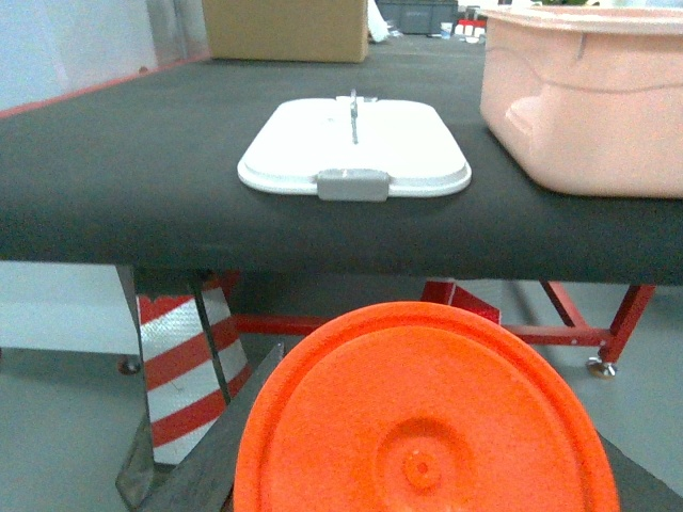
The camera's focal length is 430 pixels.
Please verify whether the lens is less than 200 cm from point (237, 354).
yes
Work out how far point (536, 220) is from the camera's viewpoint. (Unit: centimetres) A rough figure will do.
39 cm
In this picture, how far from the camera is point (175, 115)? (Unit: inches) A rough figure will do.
27 in
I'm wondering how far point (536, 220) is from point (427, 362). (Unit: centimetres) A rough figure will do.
37 cm
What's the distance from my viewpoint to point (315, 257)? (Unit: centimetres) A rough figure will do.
41 cm
